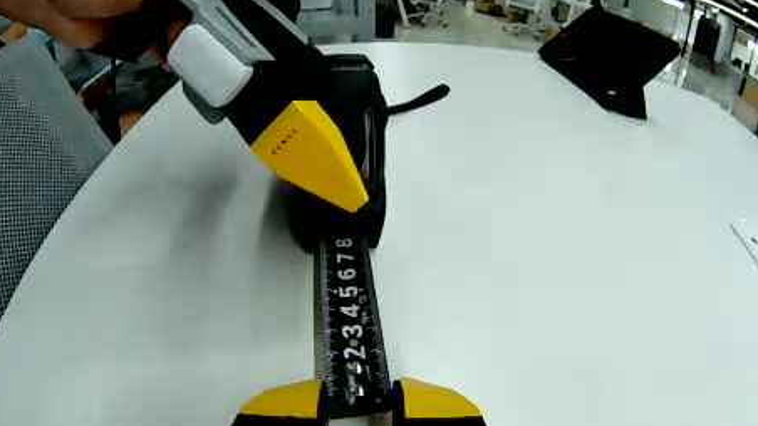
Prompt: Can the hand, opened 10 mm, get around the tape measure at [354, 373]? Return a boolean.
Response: false

